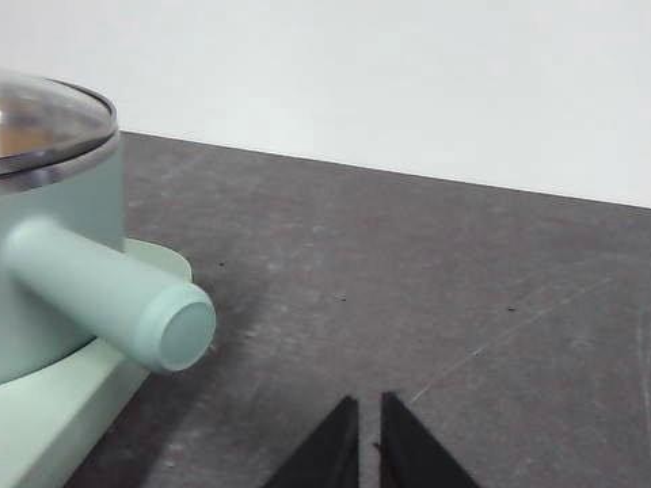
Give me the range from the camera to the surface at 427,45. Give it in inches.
Roughly 26.7 inches.
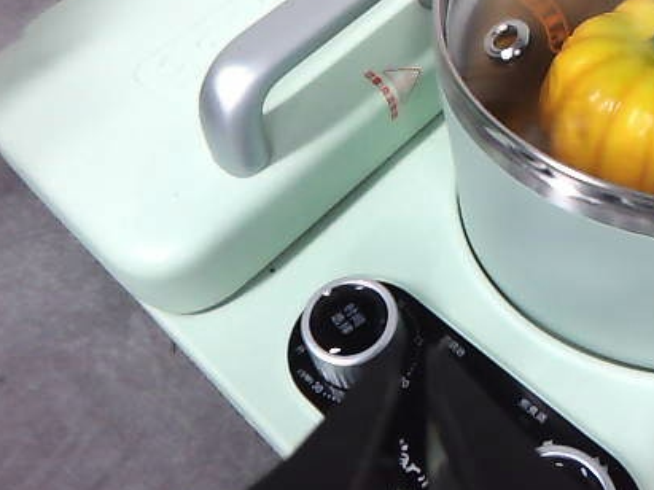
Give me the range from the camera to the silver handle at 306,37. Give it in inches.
Roughly 9.7 inches.
